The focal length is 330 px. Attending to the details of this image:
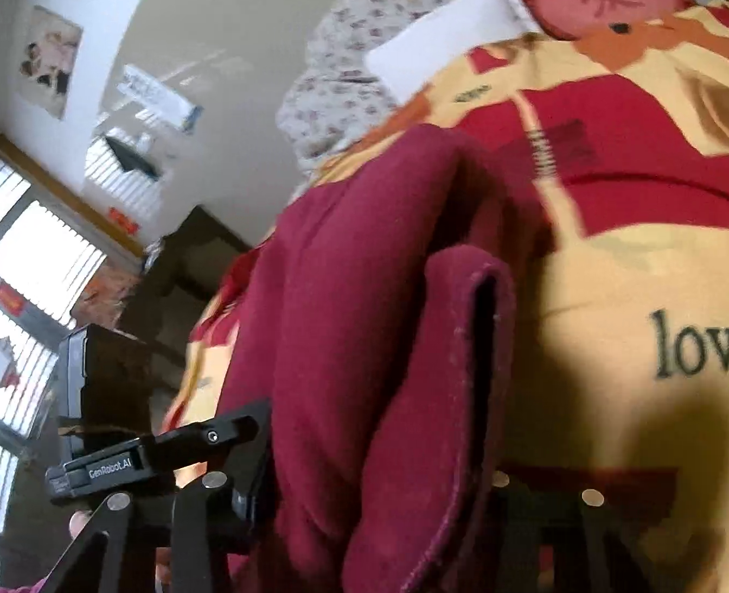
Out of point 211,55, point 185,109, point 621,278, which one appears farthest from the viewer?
point 185,109

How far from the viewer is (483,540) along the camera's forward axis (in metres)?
0.060

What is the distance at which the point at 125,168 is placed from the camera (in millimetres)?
1452

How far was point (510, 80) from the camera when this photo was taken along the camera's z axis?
0.310 metres

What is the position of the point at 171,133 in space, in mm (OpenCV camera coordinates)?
(-938, -844, 1331)

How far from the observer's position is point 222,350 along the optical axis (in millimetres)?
424

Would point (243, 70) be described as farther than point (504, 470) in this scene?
Yes

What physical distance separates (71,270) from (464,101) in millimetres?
2551

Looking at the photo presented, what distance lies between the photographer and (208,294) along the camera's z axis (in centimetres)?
239.5

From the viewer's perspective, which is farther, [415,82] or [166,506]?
[415,82]

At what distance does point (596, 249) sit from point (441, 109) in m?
0.348

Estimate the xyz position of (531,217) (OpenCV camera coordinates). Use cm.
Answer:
(7.7, -3.8, 13.8)

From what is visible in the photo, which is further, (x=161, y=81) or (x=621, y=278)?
(x=161, y=81)

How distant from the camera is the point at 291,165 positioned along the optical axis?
1411 millimetres

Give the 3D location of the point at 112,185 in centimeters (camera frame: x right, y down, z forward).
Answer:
(-163.7, -78.6, 166.2)

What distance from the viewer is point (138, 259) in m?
2.052

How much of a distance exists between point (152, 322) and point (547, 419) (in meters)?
1.697

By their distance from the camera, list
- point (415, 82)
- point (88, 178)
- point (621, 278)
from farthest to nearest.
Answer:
point (88, 178) > point (415, 82) > point (621, 278)

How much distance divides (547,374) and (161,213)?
2.237 m

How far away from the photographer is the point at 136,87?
3.630 ft

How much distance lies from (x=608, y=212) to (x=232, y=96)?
146.4 cm

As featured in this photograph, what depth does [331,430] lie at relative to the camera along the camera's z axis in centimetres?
7.8

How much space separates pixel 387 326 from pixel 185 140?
5.714ft
